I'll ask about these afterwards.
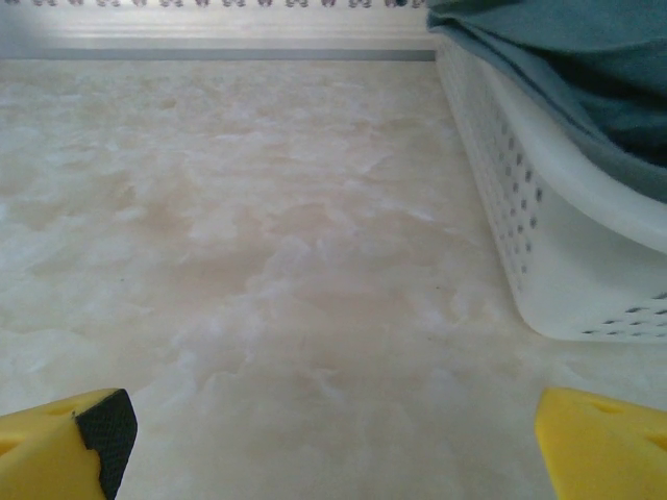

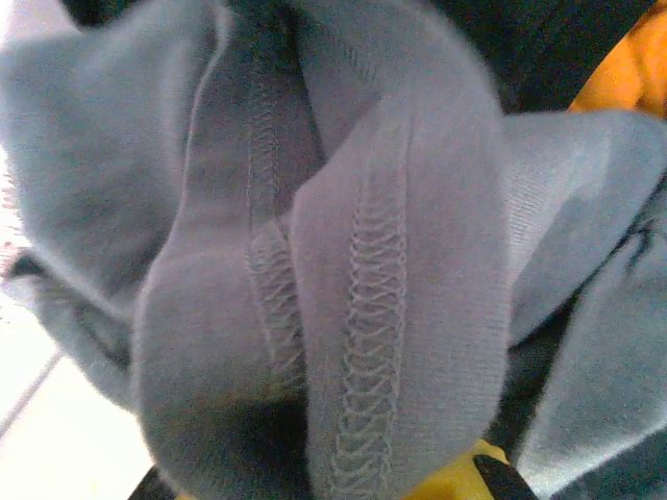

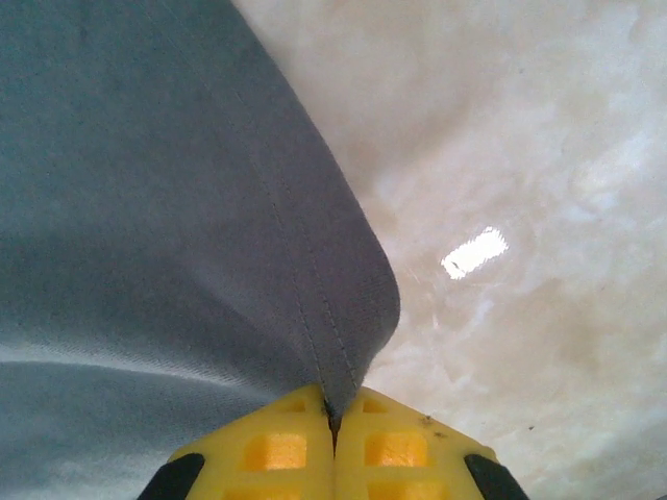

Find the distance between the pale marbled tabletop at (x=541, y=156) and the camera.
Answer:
13.8 centimetres
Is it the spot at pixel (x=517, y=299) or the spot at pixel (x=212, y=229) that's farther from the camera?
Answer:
the spot at pixel (x=517, y=299)
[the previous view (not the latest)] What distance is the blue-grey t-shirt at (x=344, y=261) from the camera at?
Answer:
6.5 centimetres
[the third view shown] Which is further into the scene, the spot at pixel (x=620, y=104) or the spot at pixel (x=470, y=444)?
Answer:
the spot at pixel (x=620, y=104)
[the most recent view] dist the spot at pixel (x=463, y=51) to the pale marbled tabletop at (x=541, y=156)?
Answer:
4.4 centimetres
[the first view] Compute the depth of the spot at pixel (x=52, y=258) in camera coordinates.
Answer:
22.1 centimetres
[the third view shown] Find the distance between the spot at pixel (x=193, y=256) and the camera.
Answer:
13.8 centimetres
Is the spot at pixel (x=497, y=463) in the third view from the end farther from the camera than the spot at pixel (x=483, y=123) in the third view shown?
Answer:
yes
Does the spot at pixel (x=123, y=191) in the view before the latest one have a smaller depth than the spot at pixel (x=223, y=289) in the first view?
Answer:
yes
